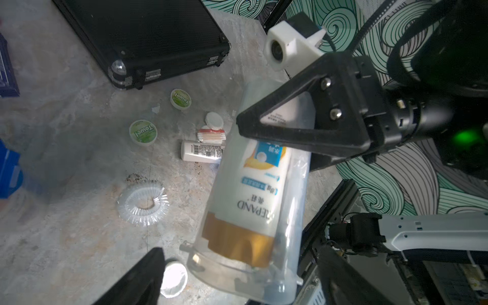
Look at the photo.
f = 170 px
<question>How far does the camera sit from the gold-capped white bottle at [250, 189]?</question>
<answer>110 millimetres from the camera.</answer>
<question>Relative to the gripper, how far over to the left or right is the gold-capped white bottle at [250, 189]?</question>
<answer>About 7 millimetres to the right, I think.</answer>
